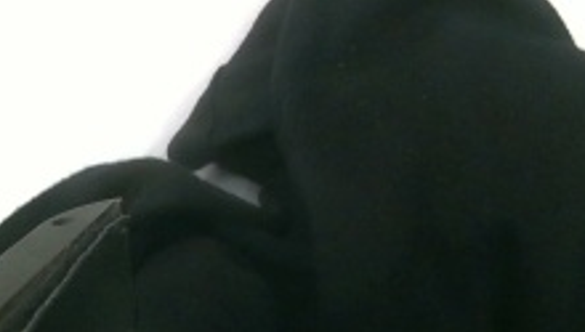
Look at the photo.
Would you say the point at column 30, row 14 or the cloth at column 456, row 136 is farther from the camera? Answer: The point at column 30, row 14
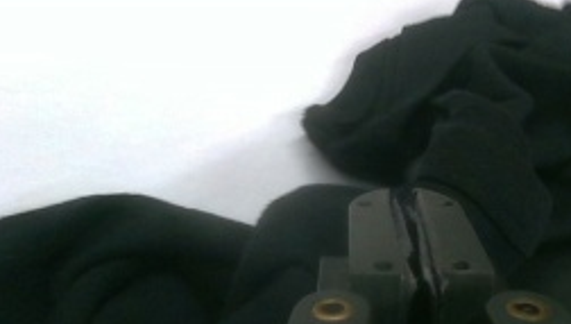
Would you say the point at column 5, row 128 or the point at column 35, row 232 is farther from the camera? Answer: The point at column 5, row 128
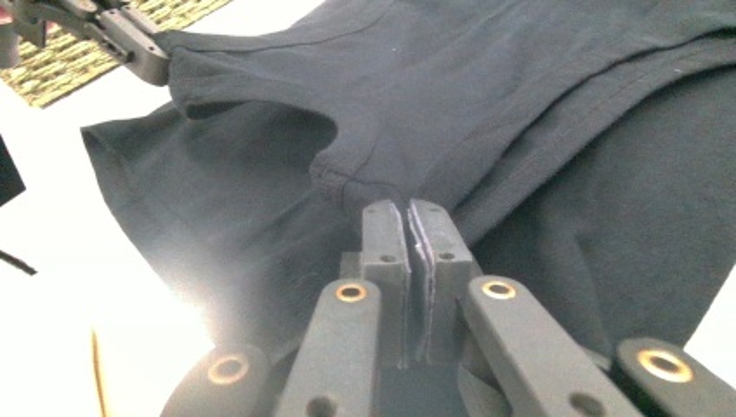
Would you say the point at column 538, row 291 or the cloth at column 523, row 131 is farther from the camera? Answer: The cloth at column 523, row 131
